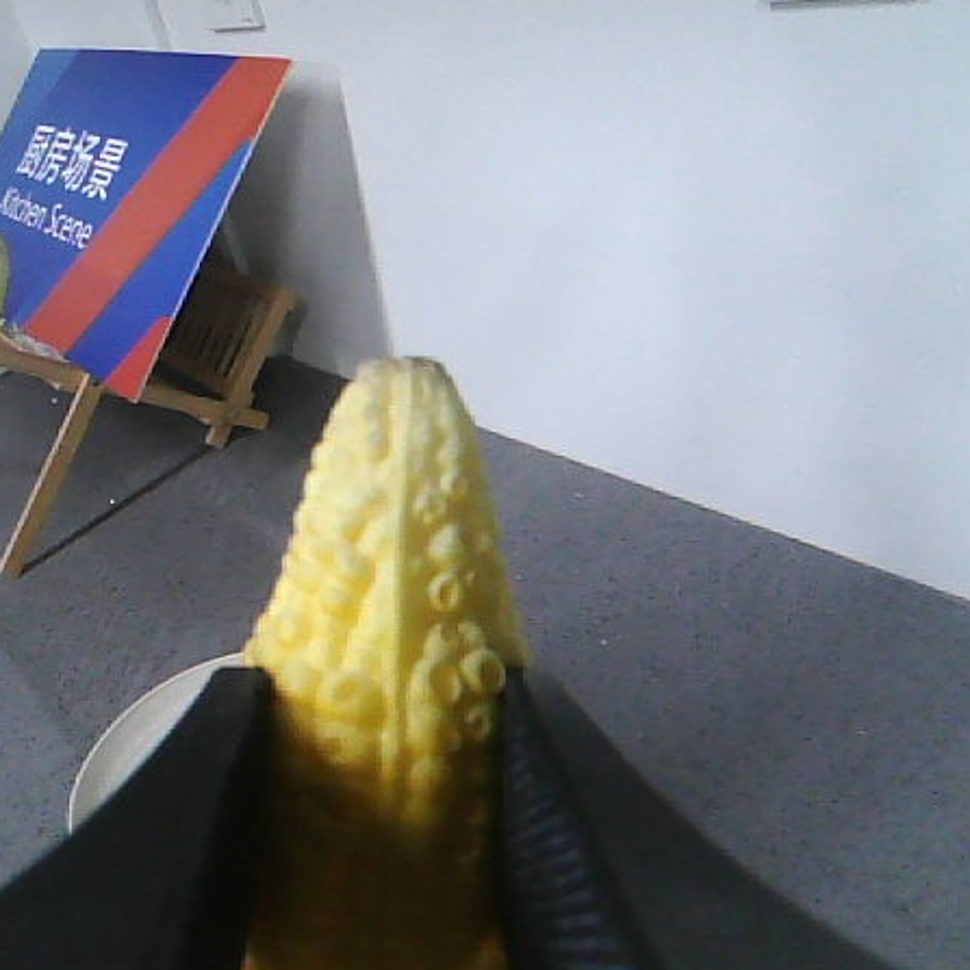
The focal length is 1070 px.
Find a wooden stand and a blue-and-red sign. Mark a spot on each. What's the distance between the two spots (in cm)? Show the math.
Wooden stand: pixel (231, 317), depth ≈ 113.4 cm
Blue-and-red sign: pixel (124, 144), depth ≈ 101.1 cm
Offset across the image ≈ 16.5 cm
Depth offset = 113.4 - 101.1 = 12.3 cm
Straight-line distance = sqrt(offset across the image^2 + depth offset^2) = sqrt(16.5^2 + 12.3^2) = 20.6 cm
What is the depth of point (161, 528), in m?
0.979
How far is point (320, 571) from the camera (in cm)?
11.1
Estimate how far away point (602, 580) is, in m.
0.772
